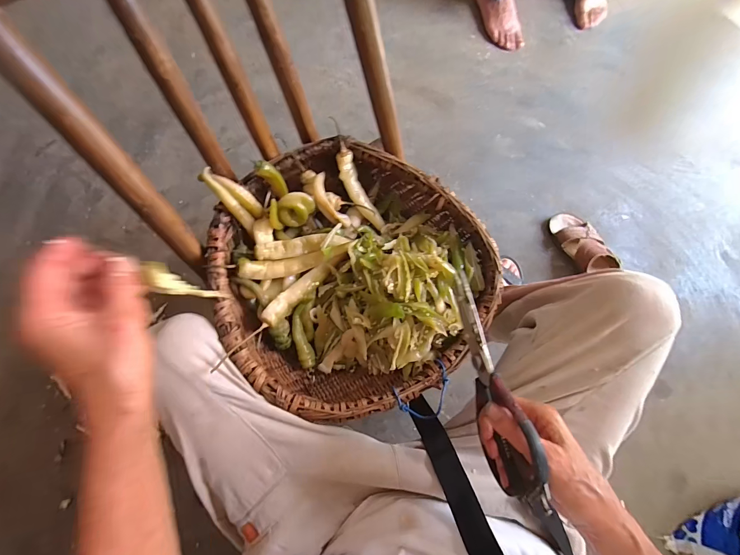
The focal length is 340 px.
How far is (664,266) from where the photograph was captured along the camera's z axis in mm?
908

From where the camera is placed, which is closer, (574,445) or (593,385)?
(574,445)

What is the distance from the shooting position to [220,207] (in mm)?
455

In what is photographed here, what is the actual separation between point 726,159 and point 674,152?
136mm

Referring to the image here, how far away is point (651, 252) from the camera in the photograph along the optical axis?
917 mm

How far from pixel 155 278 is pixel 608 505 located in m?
0.412

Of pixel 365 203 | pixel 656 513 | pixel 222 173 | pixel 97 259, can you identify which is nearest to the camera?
pixel 97 259

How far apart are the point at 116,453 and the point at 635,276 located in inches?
20.21

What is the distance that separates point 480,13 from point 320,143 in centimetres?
85.2

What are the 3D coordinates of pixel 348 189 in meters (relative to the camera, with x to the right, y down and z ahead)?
(-0.031, -0.126, 0.493)

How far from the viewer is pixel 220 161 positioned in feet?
1.427

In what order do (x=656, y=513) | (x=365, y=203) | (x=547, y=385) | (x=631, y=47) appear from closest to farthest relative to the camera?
1. (x=547, y=385)
2. (x=365, y=203)
3. (x=656, y=513)
4. (x=631, y=47)

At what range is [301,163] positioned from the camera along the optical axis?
49.7cm

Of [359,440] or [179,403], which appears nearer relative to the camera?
[179,403]

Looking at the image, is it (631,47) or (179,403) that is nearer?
(179,403)

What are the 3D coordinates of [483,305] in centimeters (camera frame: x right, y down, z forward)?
(14.8, 3.6, 44.5)

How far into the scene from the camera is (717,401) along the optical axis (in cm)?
87.3

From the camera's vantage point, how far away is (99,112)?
87.2 centimetres

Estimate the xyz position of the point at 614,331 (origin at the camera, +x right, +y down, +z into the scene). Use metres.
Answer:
(0.269, 0.059, 0.374)

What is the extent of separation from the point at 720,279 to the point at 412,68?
40.38 inches

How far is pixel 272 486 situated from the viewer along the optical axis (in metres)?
0.380

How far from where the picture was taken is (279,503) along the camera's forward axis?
37.5 cm

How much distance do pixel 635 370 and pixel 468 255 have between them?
0.736ft
